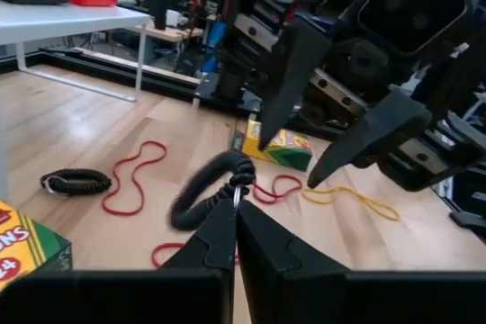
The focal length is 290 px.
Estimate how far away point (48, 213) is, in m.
0.24
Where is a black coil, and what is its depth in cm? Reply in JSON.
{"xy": [72, 181], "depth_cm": 27.4}
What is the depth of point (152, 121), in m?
0.44
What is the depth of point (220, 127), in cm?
48.3
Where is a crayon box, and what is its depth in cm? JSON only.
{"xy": [288, 152], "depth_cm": 40.8}
